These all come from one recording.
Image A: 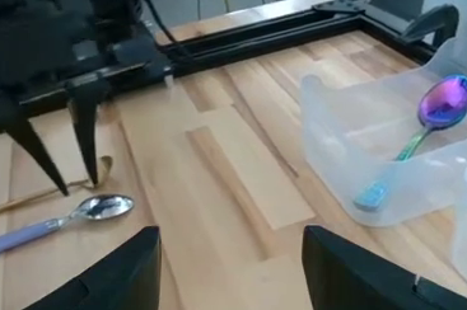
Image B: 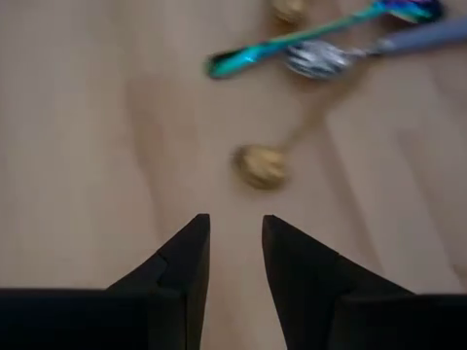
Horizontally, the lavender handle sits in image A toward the left.
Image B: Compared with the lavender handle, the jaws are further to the left in the image.
